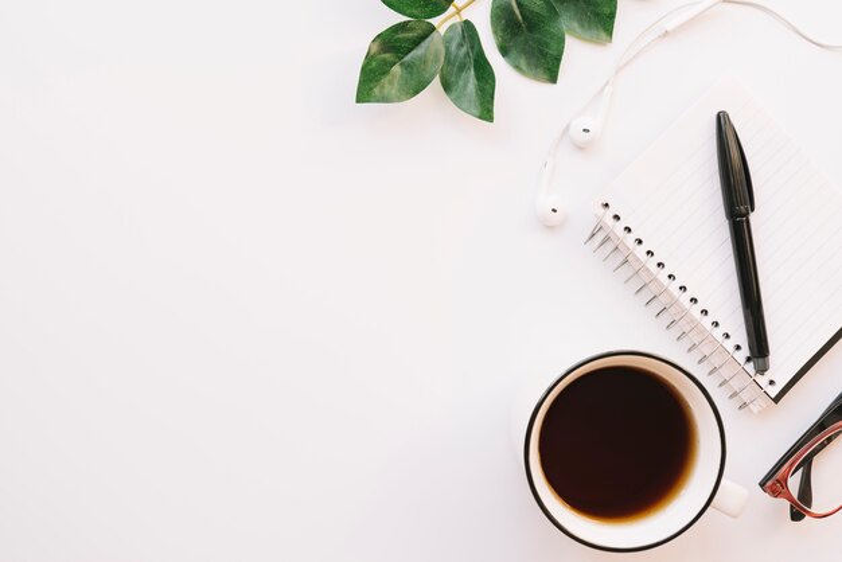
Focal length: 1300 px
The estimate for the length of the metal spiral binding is 0.125 m.
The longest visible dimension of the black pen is 0.134 m.
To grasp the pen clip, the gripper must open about 0.004 m.
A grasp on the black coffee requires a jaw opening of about 0.076 m.
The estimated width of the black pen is 0.010 m.
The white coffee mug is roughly 0.094 m across.
